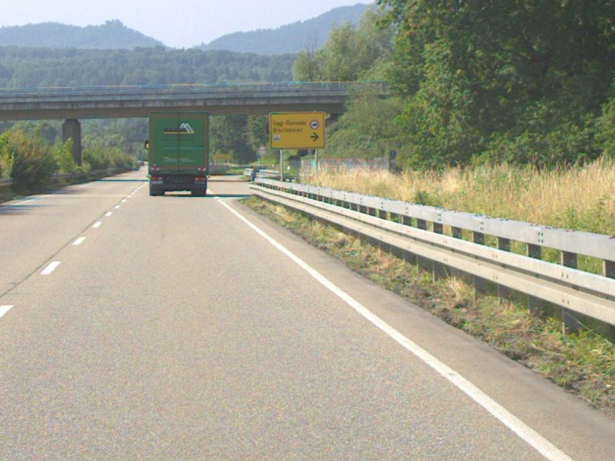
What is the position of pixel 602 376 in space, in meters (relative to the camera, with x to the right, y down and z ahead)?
(2.24, 1.10, 19.19)

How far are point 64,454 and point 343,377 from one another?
5174 millimetres

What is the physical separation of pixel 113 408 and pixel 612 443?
346 centimetres

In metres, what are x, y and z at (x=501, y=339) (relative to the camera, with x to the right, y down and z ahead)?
(1.76, 0.99, 22.86)

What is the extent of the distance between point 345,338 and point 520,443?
823 centimetres

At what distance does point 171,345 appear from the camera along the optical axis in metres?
21.2

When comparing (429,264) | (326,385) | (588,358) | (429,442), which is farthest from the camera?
(429,264)

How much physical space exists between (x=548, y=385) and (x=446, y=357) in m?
2.51

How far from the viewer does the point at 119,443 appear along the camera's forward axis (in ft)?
45.4

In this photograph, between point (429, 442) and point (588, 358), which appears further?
point (588, 358)

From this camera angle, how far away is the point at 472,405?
16.1m

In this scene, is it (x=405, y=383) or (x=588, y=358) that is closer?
(x=405, y=383)

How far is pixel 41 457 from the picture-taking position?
13.2 metres

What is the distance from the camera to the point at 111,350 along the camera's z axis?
67.7 ft

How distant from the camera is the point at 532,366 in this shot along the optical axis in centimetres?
1905

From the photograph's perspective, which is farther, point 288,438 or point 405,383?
point 405,383

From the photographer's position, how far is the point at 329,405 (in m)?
16.2

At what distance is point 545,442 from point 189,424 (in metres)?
2.21

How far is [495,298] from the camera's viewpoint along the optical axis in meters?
27.3

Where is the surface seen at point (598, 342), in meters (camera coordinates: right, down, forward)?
(2.35, 0.90, 20.47)

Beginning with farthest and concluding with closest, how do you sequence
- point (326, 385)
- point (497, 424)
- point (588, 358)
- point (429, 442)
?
point (588, 358), point (326, 385), point (497, 424), point (429, 442)

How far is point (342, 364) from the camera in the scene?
19290 mm

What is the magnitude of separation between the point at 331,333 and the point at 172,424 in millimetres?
8039
